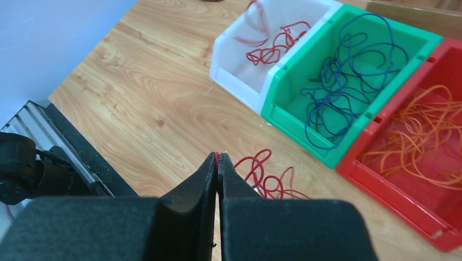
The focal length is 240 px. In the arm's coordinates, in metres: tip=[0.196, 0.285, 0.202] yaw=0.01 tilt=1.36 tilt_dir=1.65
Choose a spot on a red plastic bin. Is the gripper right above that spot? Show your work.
Red plastic bin: at (432, 216)
Where the gripper would land: (268, 206)
Gap right in the image ≈ 0.159 m
Gap up in the image ≈ -0.024 m
Image right, in the arm's axes = (cos(yaw), sin(yaw)) = (cos(0.01), sin(0.01)) = (1.000, 0.010)
Image up, in the arm's axes = (-sin(yaw), cos(yaw)) = (-0.010, 1.000)
Move = gap right * image right + gap up * image up = 0.159 * (1.000, 0.010) + (-0.024) * (-0.010, 1.000) = (0.159, -0.022) m
Target = tip + move = (0.196, 0.285) + (0.159, -0.022) = (0.355, 0.263) m
Distance to move = sqrt(0.159^2 + (-0.022)^2) = 0.161 m
Lined up (within 0.02 m)? 0.161 >= 0.02, so no
